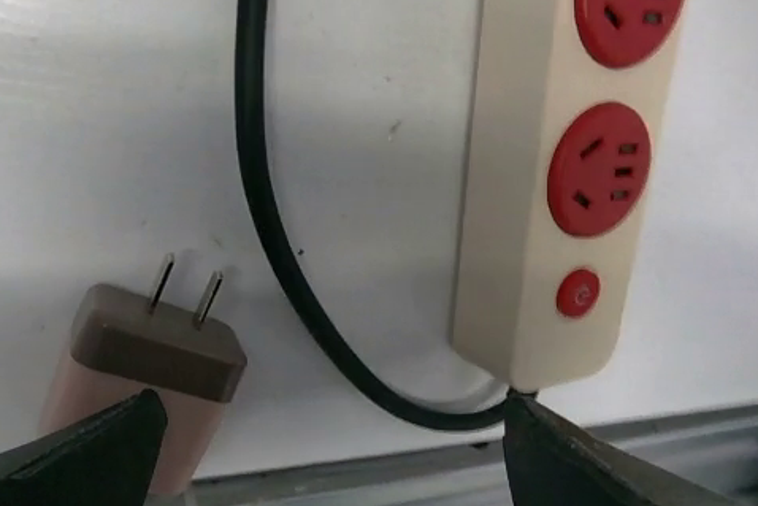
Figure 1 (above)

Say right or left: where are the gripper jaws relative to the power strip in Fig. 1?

Left.

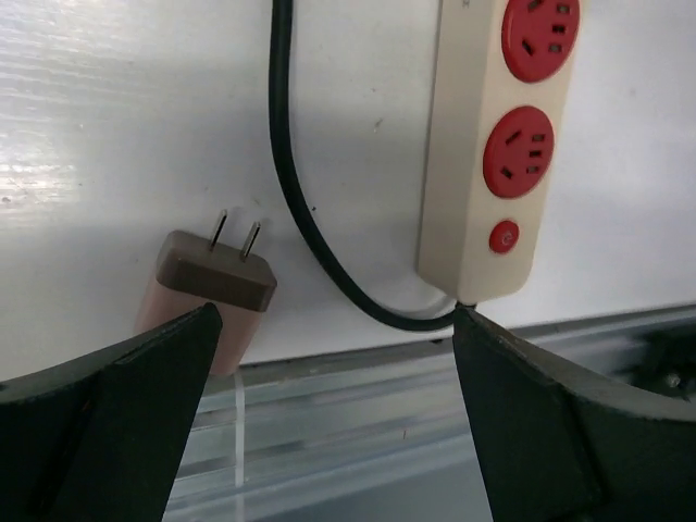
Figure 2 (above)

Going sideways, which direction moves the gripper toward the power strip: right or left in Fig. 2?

Right.

